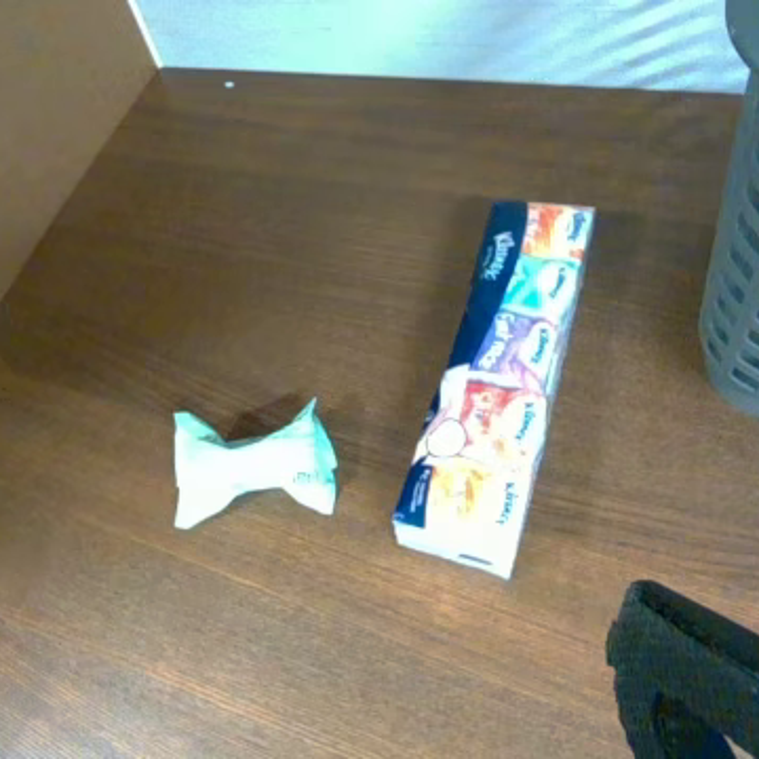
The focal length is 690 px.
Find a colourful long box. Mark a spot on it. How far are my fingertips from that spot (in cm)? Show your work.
Where the fingertips would meet: pixel (275, 624), depth ≈ 9.5 cm
Colourful long box: pixel (460, 513), depth ≈ 40.6 cm
Forward = object depth - fingertip depth = 40.6 - 9.5 = 31.1 cm
Right of the fingertips ≈ 10.6 cm
Down from the fingertips ≈ 4.4 cm
Distance = sqrt(forward^2 + right^2 + down^2) = sqrt(31.1^2 + 10.6^2 + 4.4^2) = 33.2 cm
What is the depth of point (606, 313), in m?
0.509
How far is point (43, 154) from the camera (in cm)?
69.4
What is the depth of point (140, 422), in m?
0.569
